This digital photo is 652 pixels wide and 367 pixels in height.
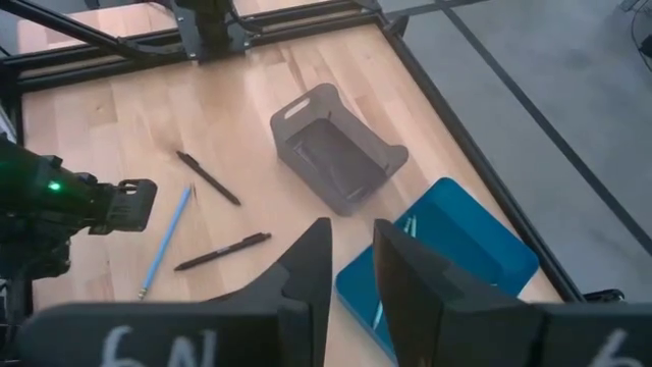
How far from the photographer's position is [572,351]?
0.116 ft

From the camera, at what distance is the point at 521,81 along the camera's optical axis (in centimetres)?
204.2

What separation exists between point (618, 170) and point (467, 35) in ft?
3.918

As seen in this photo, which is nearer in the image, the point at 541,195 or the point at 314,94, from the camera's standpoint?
the point at 314,94

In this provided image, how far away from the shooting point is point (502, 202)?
1.902 ft

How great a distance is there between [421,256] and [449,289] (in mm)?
15

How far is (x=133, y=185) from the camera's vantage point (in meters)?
0.352

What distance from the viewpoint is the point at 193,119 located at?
0.597m

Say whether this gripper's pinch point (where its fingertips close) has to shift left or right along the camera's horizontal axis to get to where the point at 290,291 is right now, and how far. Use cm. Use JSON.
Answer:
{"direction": "left", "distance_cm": 1.7}

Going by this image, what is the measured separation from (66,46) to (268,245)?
0.545 meters

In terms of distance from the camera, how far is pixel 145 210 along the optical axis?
13.71 inches

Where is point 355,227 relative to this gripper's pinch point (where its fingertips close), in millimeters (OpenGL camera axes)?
(40, -56, -428)

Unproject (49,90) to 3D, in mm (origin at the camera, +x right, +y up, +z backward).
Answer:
(-496, 165, -592)

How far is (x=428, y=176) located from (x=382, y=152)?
0.330 feet

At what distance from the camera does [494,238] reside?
51.6 centimetres

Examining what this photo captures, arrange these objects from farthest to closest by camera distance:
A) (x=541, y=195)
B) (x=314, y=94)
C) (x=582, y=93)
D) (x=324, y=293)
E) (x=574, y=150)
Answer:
(x=582, y=93) > (x=574, y=150) > (x=541, y=195) > (x=314, y=94) > (x=324, y=293)

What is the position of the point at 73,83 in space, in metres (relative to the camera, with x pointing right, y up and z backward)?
(-0.459, 0.180, -0.602)

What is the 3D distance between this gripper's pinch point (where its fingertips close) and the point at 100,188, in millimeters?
361

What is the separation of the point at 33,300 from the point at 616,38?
11.003 feet

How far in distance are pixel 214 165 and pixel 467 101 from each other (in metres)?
1.748

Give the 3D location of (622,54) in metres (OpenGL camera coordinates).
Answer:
(2.074, 0.878, -2.276)

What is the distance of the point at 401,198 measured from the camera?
0.572 m

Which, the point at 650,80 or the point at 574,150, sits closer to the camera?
the point at 574,150

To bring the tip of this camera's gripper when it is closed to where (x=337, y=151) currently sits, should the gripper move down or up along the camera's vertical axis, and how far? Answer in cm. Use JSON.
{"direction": "up", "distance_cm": 7.3}

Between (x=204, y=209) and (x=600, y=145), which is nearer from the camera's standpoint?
(x=204, y=209)

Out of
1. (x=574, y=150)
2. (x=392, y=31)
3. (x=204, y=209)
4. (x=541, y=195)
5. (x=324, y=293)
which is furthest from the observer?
(x=574, y=150)

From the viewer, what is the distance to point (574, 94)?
2044 mm
